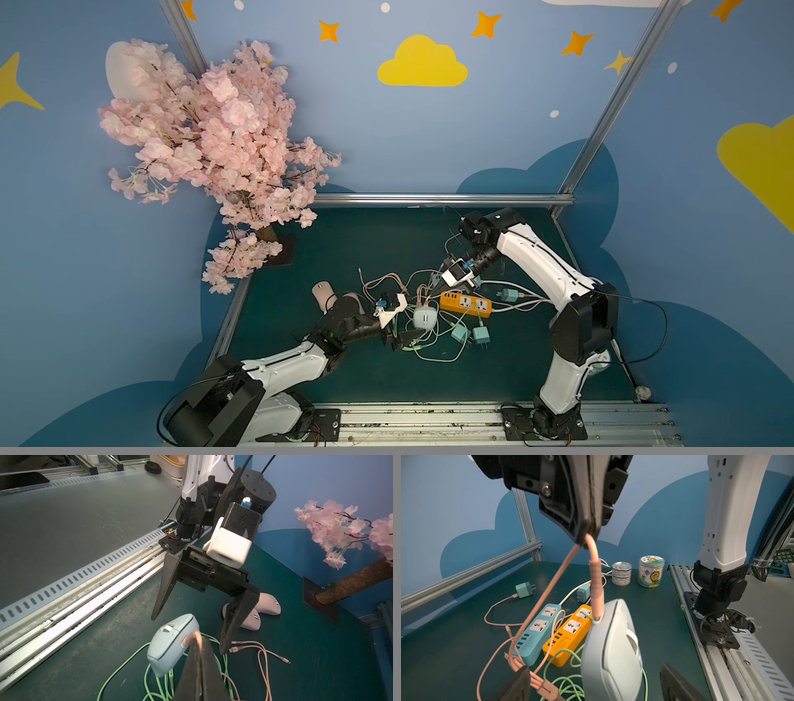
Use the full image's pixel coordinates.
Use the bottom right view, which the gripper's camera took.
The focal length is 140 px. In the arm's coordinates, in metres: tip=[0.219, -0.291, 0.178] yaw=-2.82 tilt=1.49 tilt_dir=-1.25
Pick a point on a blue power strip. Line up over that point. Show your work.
Blue power strip: pixel (537, 631)
Where the gripper would land: (595, 666)
Error right in the image: about -0.133 m
Error up in the image: about 0.157 m
Image right, in the arm's axes = (cos(yaw), sin(yaw)) = (cos(-2.82), sin(-2.82)) = (-0.949, -0.316)
Image up, in the arm's axes = (-sin(yaw), cos(yaw)) = (0.316, -0.949)
Move = error right * image right + error up * image up = -0.133 * (-0.949, -0.316) + 0.157 * (0.316, -0.949) = (0.176, -0.107) m
Target = tip + move = (0.219, -0.291) + (0.176, -0.107) = (0.395, -0.398) m
Distance to move = sqrt(0.176^2 + (-0.107)^2) = 0.206 m
Already lined up (within 0.02 m)? 0.206 >= 0.02, so no
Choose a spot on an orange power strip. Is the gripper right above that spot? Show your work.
Orange power strip: pixel (569, 636)
Where the gripper would land: (595, 666)
Error right in the image: about -0.060 m
Error up in the image: about 0.145 m
Image right, in the arm's axes = (cos(yaw), sin(yaw)) = (cos(-2.82), sin(-2.82)) = (-0.949, -0.316)
Image up, in the arm's axes = (-sin(yaw), cos(yaw)) = (0.316, -0.949)
Move = error right * image right + error up * image up = -0.060 * (-0.949, -0.316) + 0.145 * (0.316, -0.949) = (0.103, -0.119) m
Target = tip + move = (0.219, -0.291) + (0.103, -0.119) = (0.322, -0.410) m
Distance to move = sqrt(0.103^2 + (-0.119)^2) = 0.157 m
Lined up (within 0.02 m)? 0.157 >= 0.02, so no
